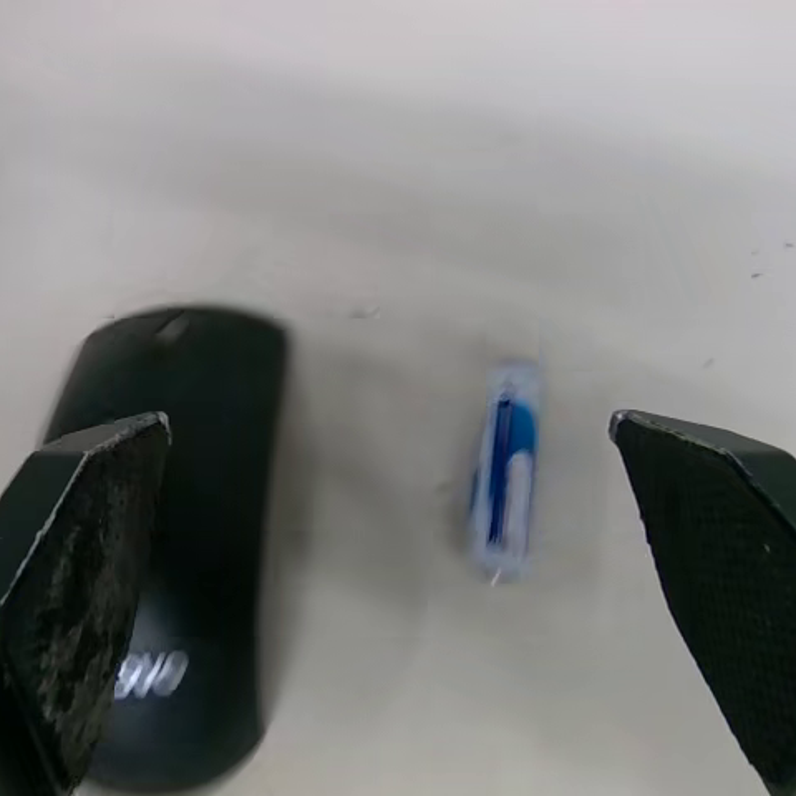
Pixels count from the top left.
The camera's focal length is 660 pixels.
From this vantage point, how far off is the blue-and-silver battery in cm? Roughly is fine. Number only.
14

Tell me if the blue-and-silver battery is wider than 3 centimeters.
no

